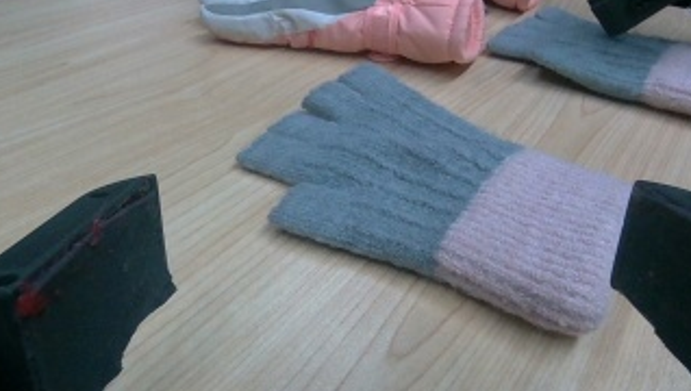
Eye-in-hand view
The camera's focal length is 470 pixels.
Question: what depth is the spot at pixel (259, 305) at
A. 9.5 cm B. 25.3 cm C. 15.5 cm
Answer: C. 15.5 cm

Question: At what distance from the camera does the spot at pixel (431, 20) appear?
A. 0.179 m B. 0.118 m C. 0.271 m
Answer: C. 0.271 m

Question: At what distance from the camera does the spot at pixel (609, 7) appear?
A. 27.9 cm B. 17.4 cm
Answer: A. 27.9 cm

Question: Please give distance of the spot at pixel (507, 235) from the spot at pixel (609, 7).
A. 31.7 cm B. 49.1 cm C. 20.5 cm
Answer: C. 20.5 cm

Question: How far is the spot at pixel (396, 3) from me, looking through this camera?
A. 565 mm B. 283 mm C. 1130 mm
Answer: B. 283 mm

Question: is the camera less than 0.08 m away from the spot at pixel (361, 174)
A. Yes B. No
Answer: B. No

